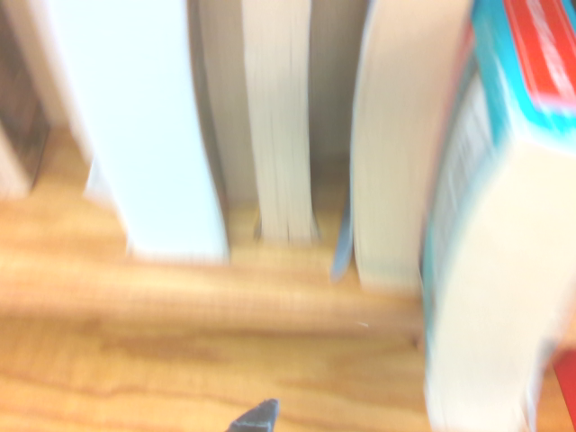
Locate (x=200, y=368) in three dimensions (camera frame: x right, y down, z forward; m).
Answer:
(-0.086, 0.153, 0.532)

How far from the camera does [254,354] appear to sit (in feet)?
1.774

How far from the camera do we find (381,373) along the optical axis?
0.531 metres

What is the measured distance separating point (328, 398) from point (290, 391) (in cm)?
3.6

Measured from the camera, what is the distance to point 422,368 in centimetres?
53.9

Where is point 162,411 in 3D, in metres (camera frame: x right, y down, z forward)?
(-0.117, 0.185, 0.507)

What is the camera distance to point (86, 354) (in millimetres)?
550

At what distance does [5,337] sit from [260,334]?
0.258m

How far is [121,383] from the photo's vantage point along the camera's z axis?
0.528 meters

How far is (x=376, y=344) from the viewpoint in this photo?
549 millimetres

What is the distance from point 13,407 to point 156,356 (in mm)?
134

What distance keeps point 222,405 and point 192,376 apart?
4.3cm

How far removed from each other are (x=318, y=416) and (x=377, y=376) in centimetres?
7.1

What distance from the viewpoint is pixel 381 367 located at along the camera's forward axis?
53.5 cm

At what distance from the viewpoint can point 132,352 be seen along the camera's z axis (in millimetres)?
548

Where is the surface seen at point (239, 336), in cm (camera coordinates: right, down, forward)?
(-5.0, 12.7, 55.1)

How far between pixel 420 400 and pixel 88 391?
0.315 meters

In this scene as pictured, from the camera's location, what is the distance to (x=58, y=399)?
520 mm
